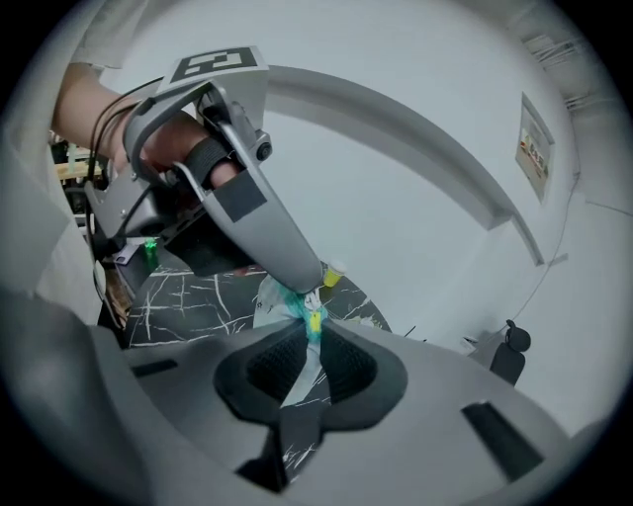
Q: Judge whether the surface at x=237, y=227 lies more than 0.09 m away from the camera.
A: No.
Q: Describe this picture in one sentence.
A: A fisheye view from a gripper shows its dark jaws at a teal and white item over a black, white-veined tabletop, while a person's hand holds another grey device with a patterned marker on top in a white-walled room.
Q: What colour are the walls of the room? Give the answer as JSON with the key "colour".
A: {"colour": "white"}
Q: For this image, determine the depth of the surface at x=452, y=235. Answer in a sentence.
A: The surface at x=452, y=235 appears at a camera distance of 0.630 m.
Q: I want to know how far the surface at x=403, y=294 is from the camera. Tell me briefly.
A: The surface at x=403, y=294 sits 0.781 m from the camera.
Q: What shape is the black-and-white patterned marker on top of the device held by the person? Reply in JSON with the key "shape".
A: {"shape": "square"}
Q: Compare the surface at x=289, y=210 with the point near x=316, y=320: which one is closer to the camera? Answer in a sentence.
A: In this photo, of the surface at x=289, y=210 and the point near x=316, y=320, the one closer to the camera is the point near x=316, y=320.
